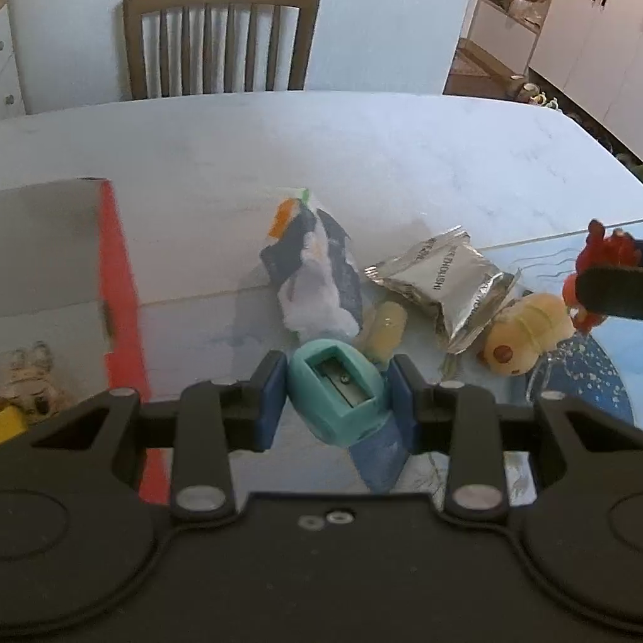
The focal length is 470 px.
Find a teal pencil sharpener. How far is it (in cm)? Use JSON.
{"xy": [336, 394], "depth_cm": 13.0}
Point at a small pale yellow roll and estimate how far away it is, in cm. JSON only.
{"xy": [383, 329], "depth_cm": 31.7}
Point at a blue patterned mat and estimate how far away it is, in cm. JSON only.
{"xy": [604, 391], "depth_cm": 32.6}
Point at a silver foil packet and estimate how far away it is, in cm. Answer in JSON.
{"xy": [445, 279], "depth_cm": 33.6}
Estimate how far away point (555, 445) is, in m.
0.075
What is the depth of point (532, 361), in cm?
31.0
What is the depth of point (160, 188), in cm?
39.5
